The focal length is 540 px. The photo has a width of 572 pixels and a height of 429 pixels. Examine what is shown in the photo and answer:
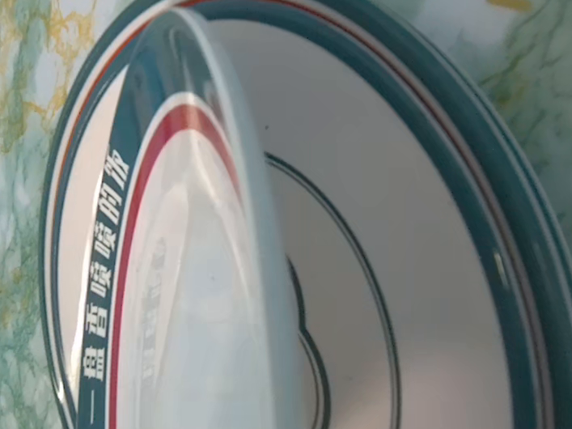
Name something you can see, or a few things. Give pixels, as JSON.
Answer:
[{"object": "tilted plate", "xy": [212, 301]}]

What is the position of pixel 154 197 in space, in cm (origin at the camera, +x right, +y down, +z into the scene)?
(-3.8, -0.5, 15.5)

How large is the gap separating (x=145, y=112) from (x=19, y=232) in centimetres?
18.9

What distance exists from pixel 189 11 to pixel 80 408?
139mm

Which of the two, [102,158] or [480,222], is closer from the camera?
[480,222]

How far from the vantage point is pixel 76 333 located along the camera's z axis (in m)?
0.20

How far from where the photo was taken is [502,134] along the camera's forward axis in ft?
0.33

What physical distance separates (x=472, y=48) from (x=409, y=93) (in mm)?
37

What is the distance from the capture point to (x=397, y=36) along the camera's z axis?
0.11 m

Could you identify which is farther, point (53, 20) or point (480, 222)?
point (53, 20)

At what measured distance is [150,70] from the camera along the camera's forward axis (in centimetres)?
14.8

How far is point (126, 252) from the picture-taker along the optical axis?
170mm

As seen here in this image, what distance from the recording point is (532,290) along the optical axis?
98 millimetres

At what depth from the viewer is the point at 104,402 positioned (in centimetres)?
18.6

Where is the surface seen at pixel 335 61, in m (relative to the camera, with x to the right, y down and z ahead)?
(0.010, -0.030, 0.116)

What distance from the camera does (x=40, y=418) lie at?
301 mm

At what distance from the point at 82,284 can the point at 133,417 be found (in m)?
0.05

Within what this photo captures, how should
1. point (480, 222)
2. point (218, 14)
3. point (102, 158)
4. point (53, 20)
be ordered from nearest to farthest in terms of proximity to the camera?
point (480, 222) < point (218, 14) < point (102, 158) < point (53, 20)
